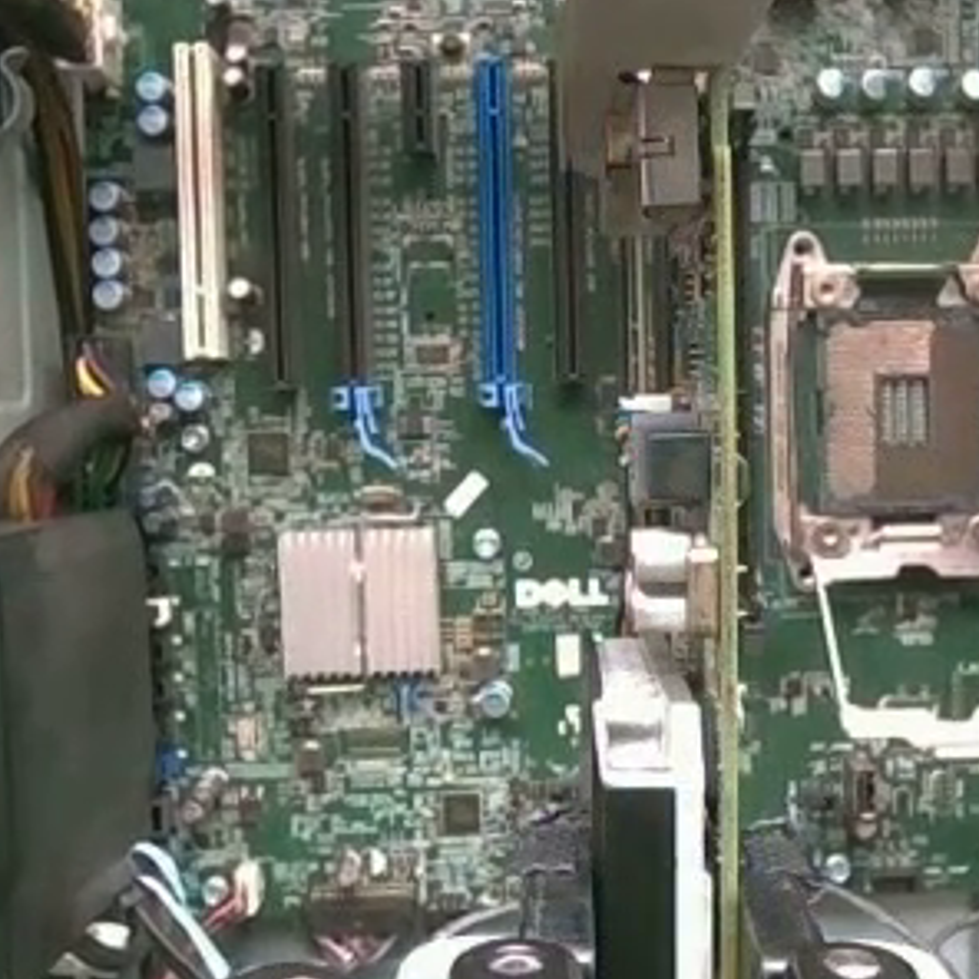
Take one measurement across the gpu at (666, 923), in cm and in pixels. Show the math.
Physical size: about 1.2 cm
Edges: (593, 925), (712, 923)
Size in the image = sqrt((712 - 593)^2 + (925 - 923)^2) = 119 px
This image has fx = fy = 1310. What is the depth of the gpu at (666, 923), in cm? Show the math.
Distance from the camera = focal length * physical size / size in the image = 1310 * 1.2 / 119 = 13.2 cm
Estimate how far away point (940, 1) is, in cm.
37.2
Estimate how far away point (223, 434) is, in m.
0.371
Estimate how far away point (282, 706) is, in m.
0.376
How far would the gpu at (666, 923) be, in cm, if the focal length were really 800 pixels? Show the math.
Distance from the camera = focal length * physical size / size in the image = 800 * 1.2 / 119 = 8.1 cm
